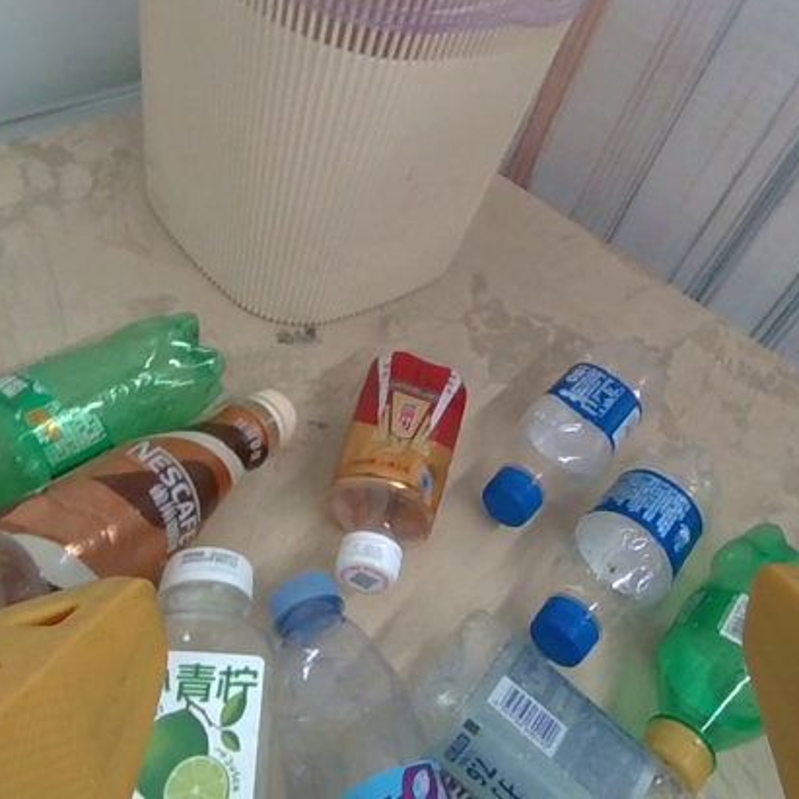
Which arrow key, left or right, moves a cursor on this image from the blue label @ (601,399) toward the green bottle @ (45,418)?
left
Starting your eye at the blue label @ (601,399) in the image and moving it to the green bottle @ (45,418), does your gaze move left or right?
left
